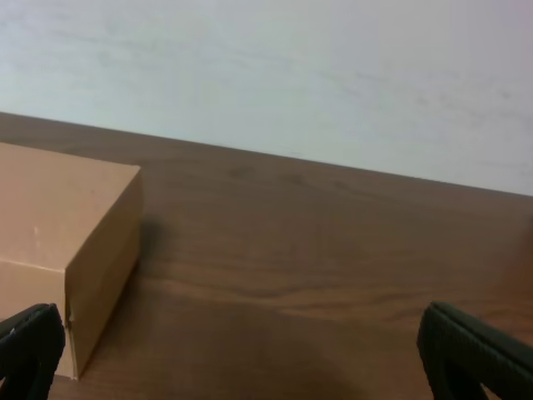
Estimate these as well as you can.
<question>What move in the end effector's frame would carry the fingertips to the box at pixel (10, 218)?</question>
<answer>136 millimetres left; 30 millimetres down; 119 millimetres forward.</answer>
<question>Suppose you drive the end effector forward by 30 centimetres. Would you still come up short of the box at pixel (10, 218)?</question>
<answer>No.</answer>
